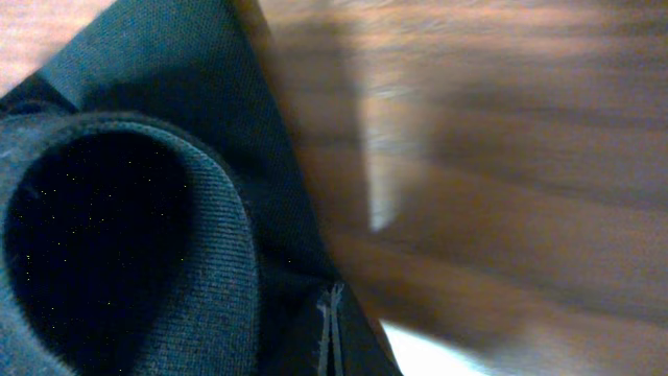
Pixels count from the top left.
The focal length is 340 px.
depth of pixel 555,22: 7.5 cm
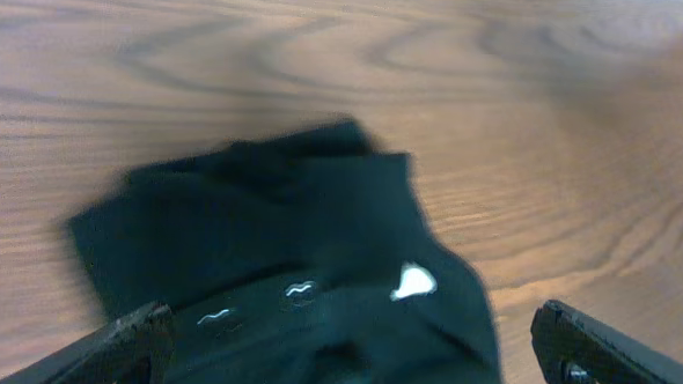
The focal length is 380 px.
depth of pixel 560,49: 40.9 cm
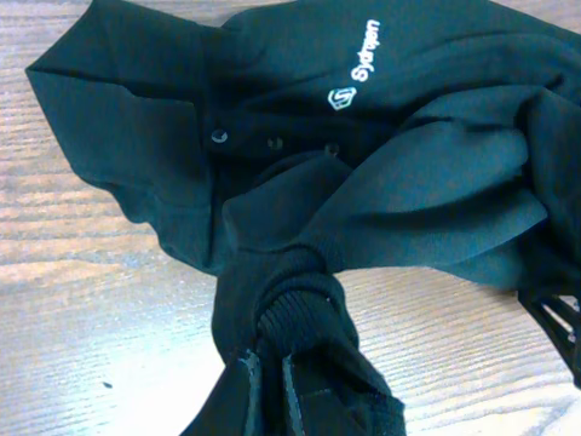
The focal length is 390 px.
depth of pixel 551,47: 32.1 cm
